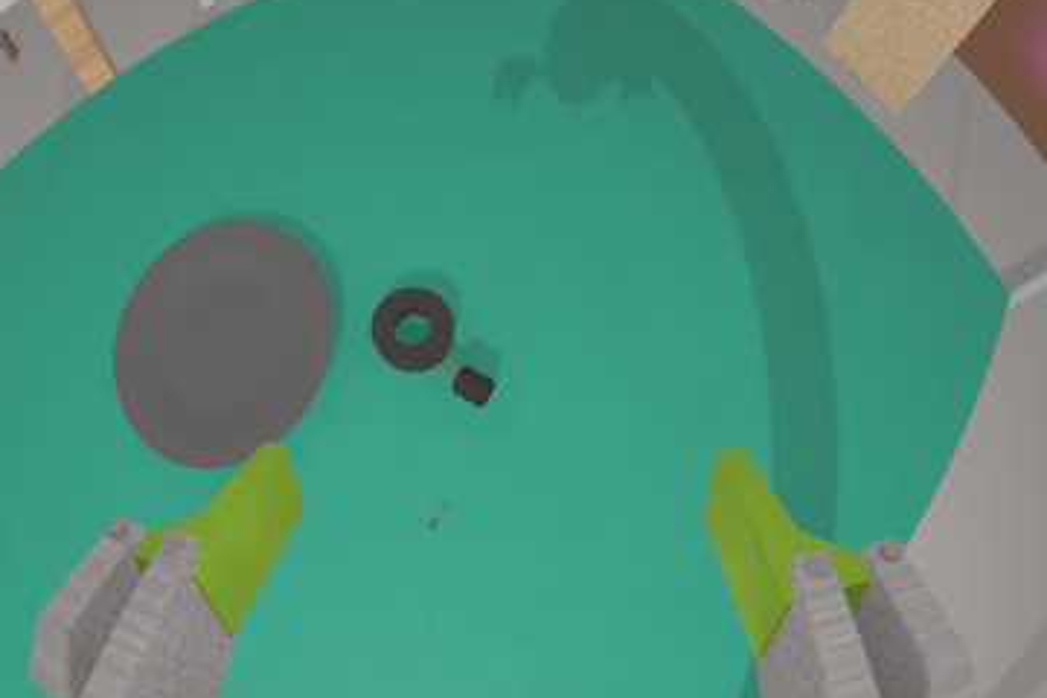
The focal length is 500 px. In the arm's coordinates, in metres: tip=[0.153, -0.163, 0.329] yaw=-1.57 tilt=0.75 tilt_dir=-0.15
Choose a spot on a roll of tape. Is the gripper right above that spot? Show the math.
Roll of tape: at (402, 309)
Going straight down, the gripper lands at: (476, 500)
Offset right in the picture ≈ -0.065 m
Offset up in the picture ≈ 0.145 m
Picture right, in the arm's axes = (cos(yaw), sin(yaw)) = (cos(-1.57), sin(-1.57)) = (0.001, -1.000)
Picture up, in the arm's axes = (-sin(yaw), cos(yaw)) = (1.000, 0.001)
Move = offset right × picture right + offset up × picture up = -0.065 × (0.001, -1.000) + 0.145 × (1.000, 0.001) = (0.145, 0.065) m
New position = tip + move = (0.153, -0.163) + (0.145, 0.065) = (0.298, -0.098) m
Distance to move = √(0.145² + 0.065²) = 0.159 m
Lined up (within 0.02 m)? 0.159 ≥ 0.02, so no
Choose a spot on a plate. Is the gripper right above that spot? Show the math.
Plate: at (222, 344)
Going straight down, the gripper lands at: (476, 500)
Offset right in the picture ≈ -0.227 m
Offset up in the picture ≈ 0.109 m
Picture right, in the arm's axes = (cos(yaw), sin(yaw)) = (cos(-1.57), sin(-1.57)) = (0.001, -1.000)
Picture up, in the arm's axes = (-sin(yaw), cos(yaw)) = (1.000, 0.001)
Move = offset right × picture right + offset up × picture up = -0.227 × (0.001, -1.000) + 0.109 × (1.000, 0.001) = (0.109, 0.227) m
New position = tip + move = (0.153, -0.163) + (0.109, 0.227) = (0.262, 0.064) m
Distance to move = √(0.109² + 0.227²) = 0.252 m
Lined up (within 0.02 m)? 0.252 ≥ 0.02, so no
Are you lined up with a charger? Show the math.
Charger: at (469, 385)
Going straight down, the gripper lands at: (476, 500)
Offset right in the picture ≈ -0.008 m
Offset up in the picture ≈ 0.084 m
Picture right, in the arm's axes = (cos(yaw), sin(yaw)) = (cos(-1.57), sin(-1.57)) = (0.001, -1.000)
Picture up, in the arm's axes = (-sin(yaw), cos(yaw)) = (1.000, 0.001)
Move = offset right × picture right + offset up × picture up = -0.008 × (0.001, -1.000) + 0.084 × (1.000, 0.001) = (0.084, 0.008) m
New position = tip + move = (0.153, -0.163) + (0.084, 0.008) = (0.237, -0.155) m
Distance to move = √(0.084² + 0.008²) = 0.084 m
Lined up (within 0.02 m)? 0.084 ≥ 0.02, so no
